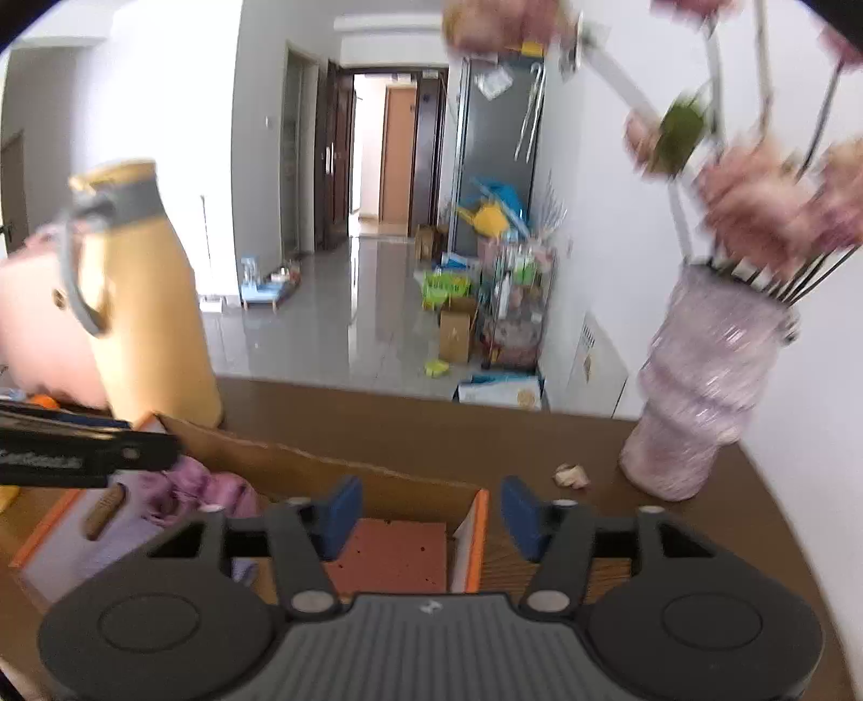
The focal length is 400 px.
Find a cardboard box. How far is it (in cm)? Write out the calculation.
Pixel: (459, 310)
Opposite edges: (440, 327), (474, 331)
Span in the image = sqrt((474 - 440)^2 + (331 - 327)^2) = 34 px
Actual span: about 17.2 cm
Depth = focal length * actual span / span in the image = 400 * 17.2 / 34 = 202.4 cm
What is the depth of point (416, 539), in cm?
28.7
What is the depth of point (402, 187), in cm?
424.5
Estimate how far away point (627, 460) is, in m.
0.403
